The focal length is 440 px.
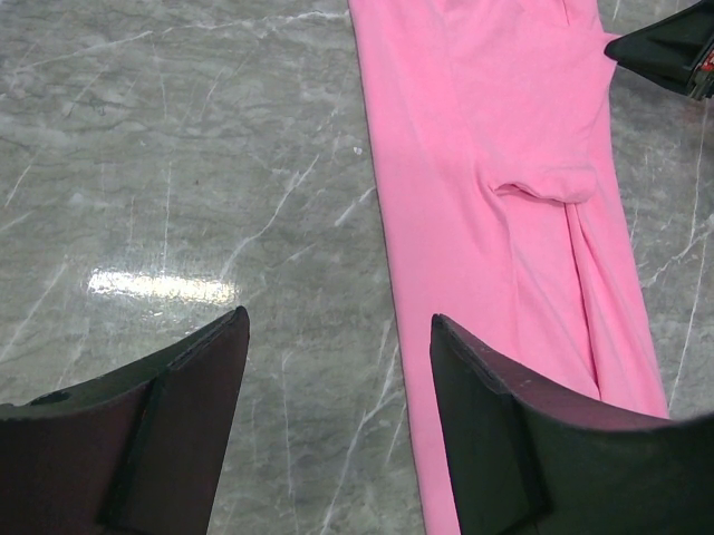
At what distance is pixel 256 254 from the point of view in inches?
12.56

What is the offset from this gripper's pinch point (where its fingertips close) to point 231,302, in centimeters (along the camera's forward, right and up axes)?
(16.0, -8.2, -0.5)

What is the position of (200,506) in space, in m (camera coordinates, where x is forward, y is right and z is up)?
(0.106, -0.038, -0.058)

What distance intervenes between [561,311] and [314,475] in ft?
0.833

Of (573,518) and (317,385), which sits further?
(317,385)

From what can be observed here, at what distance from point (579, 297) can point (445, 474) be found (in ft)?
0.661

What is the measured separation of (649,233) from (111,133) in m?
0.495

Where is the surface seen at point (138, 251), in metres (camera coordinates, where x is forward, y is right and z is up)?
(0.295, -0.147, 0.013)

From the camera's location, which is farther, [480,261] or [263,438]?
[480,261]

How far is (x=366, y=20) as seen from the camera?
0.369 meters

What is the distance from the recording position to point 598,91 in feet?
1.427

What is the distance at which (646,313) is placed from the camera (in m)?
0.424

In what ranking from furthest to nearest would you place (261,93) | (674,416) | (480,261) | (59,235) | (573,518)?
(674,416) → (480,261) → (261,93) → (59,235) → (573,518)

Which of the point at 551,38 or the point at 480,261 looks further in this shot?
the point at 551,38

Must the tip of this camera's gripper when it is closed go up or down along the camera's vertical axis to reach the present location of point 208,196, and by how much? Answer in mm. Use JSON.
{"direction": "up", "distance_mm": 71}

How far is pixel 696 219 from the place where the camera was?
466 mm

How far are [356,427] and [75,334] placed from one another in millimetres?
200

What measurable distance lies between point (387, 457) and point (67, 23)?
38.7cm

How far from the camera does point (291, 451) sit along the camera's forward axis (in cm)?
30.6

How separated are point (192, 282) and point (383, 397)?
0.163 meters

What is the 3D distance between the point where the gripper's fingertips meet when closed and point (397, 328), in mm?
200

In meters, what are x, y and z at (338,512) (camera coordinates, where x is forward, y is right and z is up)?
(0.309, -0.012, -0.173)

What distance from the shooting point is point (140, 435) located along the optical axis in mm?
77

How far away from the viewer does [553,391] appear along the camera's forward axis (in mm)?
83

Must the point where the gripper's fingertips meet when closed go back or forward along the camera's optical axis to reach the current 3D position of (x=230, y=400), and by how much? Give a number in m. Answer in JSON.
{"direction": "back", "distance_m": 0.018}

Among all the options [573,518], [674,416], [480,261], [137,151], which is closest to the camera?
[573,518]

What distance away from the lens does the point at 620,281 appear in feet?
1.354
